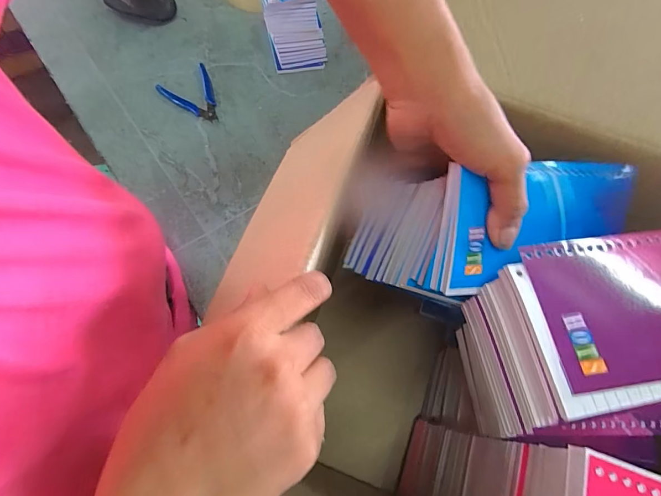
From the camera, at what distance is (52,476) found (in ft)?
0.593

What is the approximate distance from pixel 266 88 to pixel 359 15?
0.465 m

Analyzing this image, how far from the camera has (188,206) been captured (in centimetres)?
54.4

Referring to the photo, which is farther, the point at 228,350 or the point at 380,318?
the point at 380,318

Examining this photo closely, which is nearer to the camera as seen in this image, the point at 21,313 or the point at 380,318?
the point at 21,313

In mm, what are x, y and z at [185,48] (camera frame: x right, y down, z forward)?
(-260, -355, 666)

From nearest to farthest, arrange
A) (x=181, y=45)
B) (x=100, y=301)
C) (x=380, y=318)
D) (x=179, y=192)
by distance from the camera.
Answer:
(x=100, y=301), (x=380, y=318), (x=179, y=192), (x=181, y=45)

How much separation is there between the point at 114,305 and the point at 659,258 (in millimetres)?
315

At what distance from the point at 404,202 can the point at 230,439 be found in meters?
0.201

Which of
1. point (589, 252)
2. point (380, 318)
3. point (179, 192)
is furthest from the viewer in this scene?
point (179, 192)

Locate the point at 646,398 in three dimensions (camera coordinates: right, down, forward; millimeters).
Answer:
(157, 75, 188)

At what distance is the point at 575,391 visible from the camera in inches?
7.31

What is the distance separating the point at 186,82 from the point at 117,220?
1.693 ft

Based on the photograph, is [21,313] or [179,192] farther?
[179,192]

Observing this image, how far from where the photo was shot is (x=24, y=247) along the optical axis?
6.24 inches

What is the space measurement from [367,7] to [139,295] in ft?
0.692

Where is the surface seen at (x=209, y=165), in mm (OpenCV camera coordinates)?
(-185, -126, 570)

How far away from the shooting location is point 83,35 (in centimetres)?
68.7

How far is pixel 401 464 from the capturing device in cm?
40.9

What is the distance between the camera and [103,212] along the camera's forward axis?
20.3 centimetres

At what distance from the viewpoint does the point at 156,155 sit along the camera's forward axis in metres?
0.576

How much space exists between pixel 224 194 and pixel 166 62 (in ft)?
0.962

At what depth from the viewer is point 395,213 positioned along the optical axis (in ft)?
0.943
